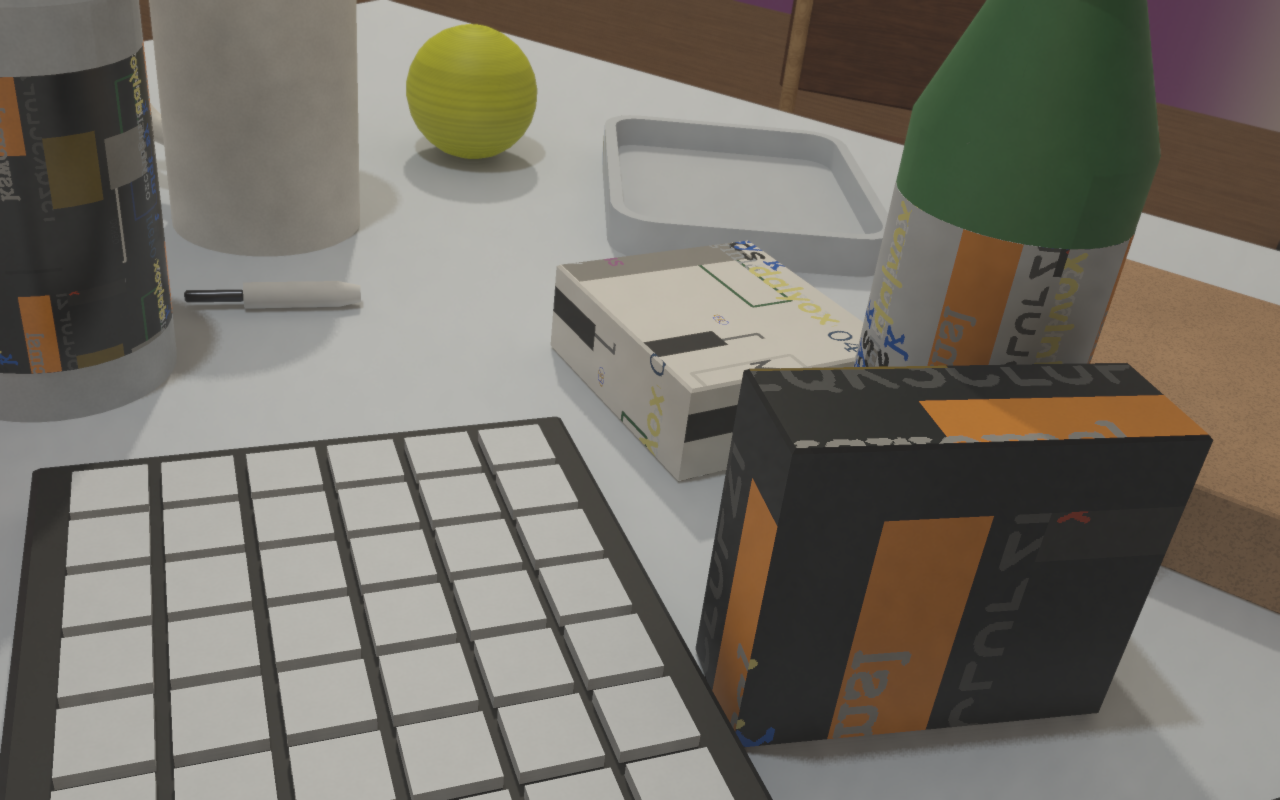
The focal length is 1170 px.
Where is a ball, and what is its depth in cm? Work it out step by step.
Pixel: (471, 91)
Opposite edges: (424, 44), (518, 138)
Apparent size = sqrt((518 - 424)^2 + (138 - 44)^2) = 133 px
Real size: about 5.5 cm
Depth = focal length * real size / apparent size = 1170 * 5.5 / 133 = 48.4 cm
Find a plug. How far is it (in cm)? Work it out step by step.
Pixel: (283, 294)
Opposite edges: (184, 296), (360, 293)
Apparent size = sqrt((360 - 184)^2 + (296 - 293)^2) = 176 px
Real size: about 5.5 cm
Depth = focal length * real size / apparent size = 1170 * 5.5 / 176 = 36.6 cm
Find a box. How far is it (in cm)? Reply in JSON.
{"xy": [691, 340], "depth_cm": 33.1}
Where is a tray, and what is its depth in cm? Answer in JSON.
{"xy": [739, 193], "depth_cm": 51.3}
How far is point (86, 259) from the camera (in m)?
0.299
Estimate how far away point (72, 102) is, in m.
0.280
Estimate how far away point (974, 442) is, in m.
0.212
